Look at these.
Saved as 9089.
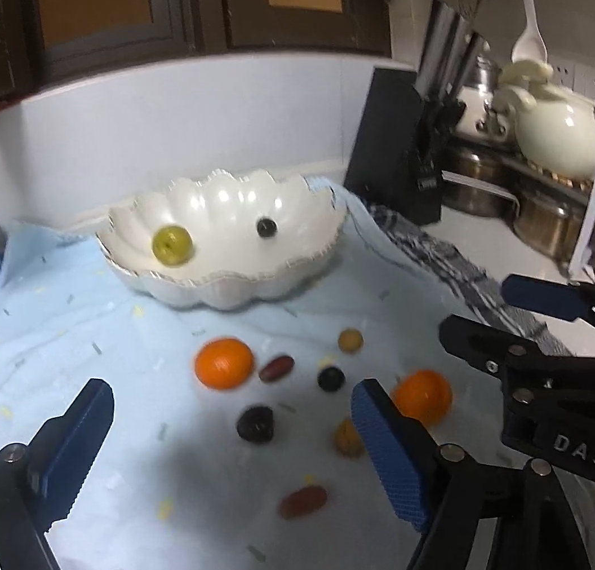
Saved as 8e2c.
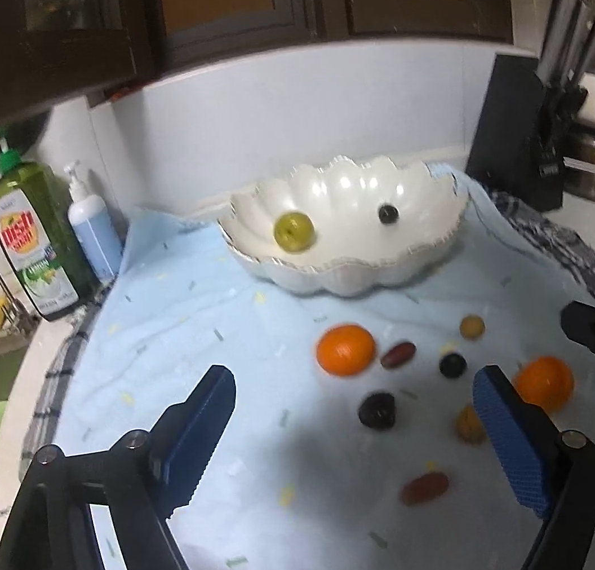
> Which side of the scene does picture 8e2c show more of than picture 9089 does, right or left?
left
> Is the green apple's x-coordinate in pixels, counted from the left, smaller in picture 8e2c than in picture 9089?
no
